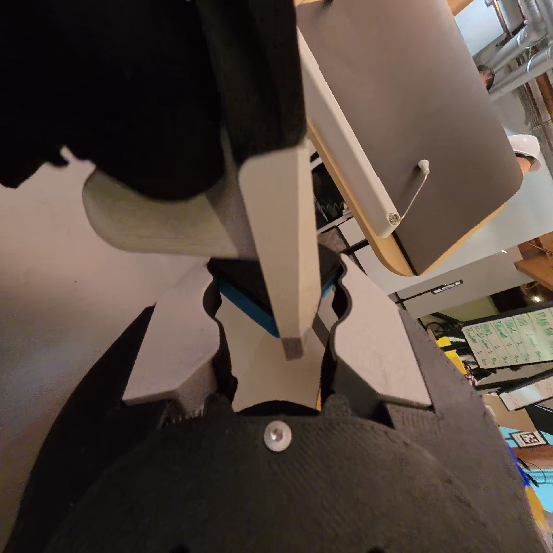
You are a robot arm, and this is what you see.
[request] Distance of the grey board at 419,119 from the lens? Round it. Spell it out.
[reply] ten inches
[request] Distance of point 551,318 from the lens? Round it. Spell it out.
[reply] thirty-three inches
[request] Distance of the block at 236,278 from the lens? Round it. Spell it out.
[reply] four inches
